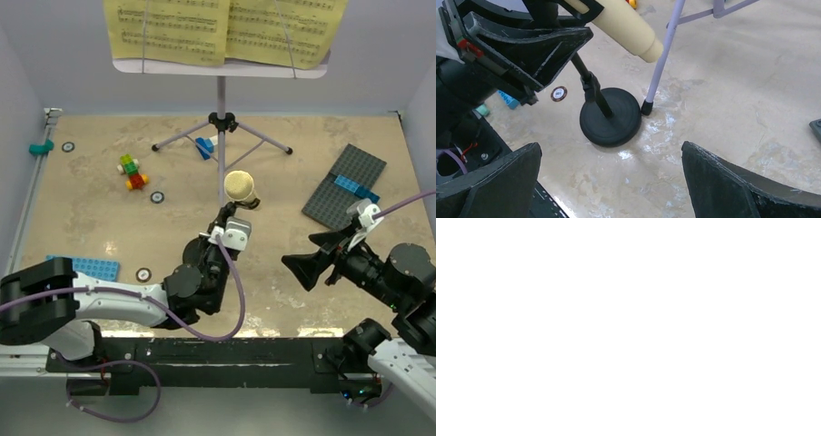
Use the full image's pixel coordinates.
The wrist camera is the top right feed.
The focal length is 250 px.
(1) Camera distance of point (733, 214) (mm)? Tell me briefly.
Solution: The range from the camera to point (733, 214) is 91 mm.
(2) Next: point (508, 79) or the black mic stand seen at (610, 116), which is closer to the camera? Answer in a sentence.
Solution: From the camera's viewpoint, the closer of point (508, 79) and the black mic stand seen at (610, 116) is point (508, 79).
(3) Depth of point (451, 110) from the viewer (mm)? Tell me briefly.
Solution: The scene depth at point (451, 110) is 224 mm.
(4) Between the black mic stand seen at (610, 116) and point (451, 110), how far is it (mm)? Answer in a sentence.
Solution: From point (451, 110) to the black mic stand seen at (610, 116) it is 265 mm.
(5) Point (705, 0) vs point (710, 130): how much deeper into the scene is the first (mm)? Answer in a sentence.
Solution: How much farther point (705, 0) is than point (710, 130) from the camera: 160 mm.
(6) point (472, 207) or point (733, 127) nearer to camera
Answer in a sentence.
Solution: Measured from the camera, the closer of point (472, 207) and point (733, 127) is point (472, 207).
